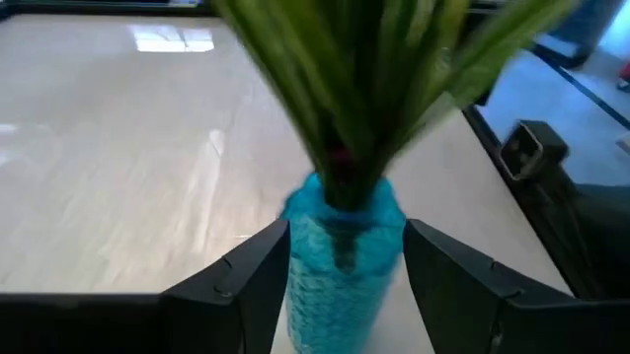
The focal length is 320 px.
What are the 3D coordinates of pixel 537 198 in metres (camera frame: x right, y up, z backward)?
(0.209, -0.020, -0.295)

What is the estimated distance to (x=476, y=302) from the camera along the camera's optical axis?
0.215ft

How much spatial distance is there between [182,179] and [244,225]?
0.087 metres

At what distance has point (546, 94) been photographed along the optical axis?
2.211 metres

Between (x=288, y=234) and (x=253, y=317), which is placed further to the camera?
(x=288, y=234)

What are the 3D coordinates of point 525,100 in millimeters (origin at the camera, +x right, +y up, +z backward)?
(1434, 524, -2151)

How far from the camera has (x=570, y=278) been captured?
24.5 centimetres

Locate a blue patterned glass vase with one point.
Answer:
(345, 281)

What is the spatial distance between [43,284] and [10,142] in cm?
21.1

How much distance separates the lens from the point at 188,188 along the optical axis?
307 mm

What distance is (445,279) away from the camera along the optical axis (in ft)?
0.255

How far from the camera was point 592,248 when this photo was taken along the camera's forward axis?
26.0 centimetres

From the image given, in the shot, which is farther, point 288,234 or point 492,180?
point 492,180

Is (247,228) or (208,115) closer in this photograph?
(247,228)

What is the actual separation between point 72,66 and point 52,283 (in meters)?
0.381

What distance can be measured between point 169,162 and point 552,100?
2.596 meters

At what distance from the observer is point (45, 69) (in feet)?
1.533

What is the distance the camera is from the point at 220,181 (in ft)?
1.034
